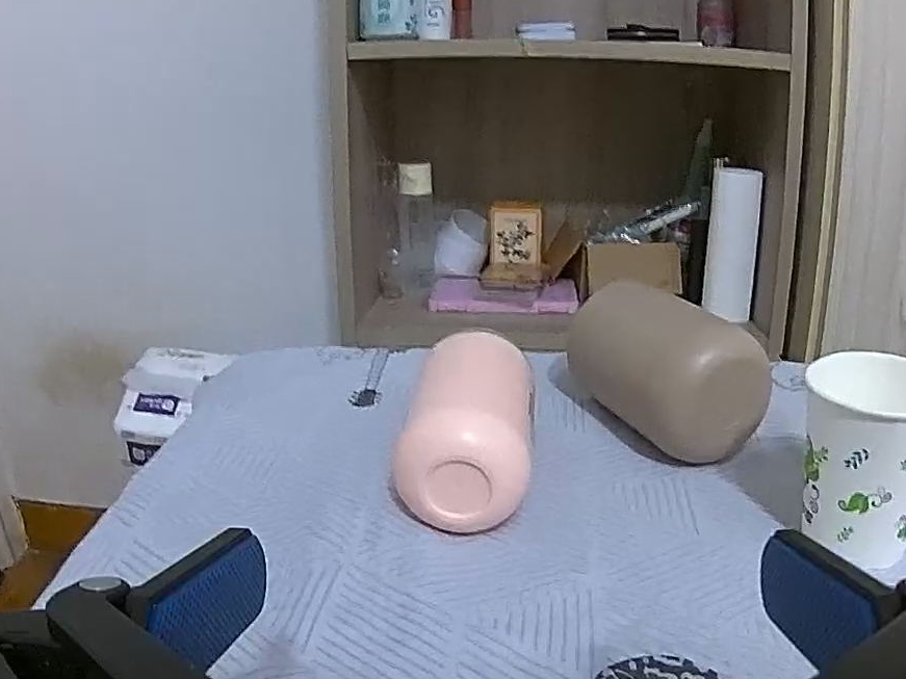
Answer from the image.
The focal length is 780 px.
Query: What distance separates the pink bottle at pixel <467, 432> from the camera? (Unit: cm) Leave out the unit.
Result: 32.4
Query: How much distance lies between the tabletop at pixel <600, 567> and the pink bottle at pixel <467, 432>, point to point? (Unit: cm) Leave out the unit.
Result: 8.1
Query: Please work out how wide the pink bottle at pixel <467, 432> is. (Unit: cm) Leave out the unit.
Result: 5.7
Query: Please report the distance between the lens and the tabletop at pixel <600, 567>. (Unit: cm) Leave out the unit.
Result: 32.2
